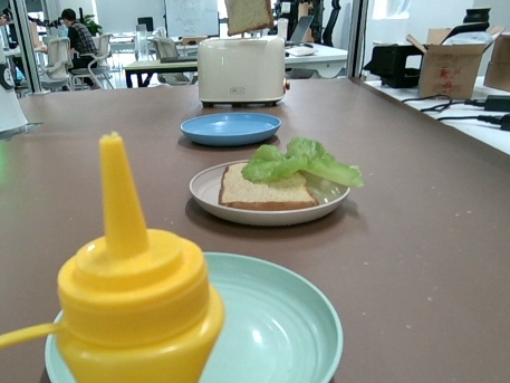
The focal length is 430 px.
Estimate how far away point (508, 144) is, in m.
0.737
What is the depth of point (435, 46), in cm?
115.8
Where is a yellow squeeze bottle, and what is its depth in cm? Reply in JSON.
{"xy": [143, 309], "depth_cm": 8.7}
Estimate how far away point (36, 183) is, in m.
0.660
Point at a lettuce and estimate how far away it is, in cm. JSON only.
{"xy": [307, 155], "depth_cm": 57.3}
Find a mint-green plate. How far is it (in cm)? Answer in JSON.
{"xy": [275, 357], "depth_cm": 29.3}
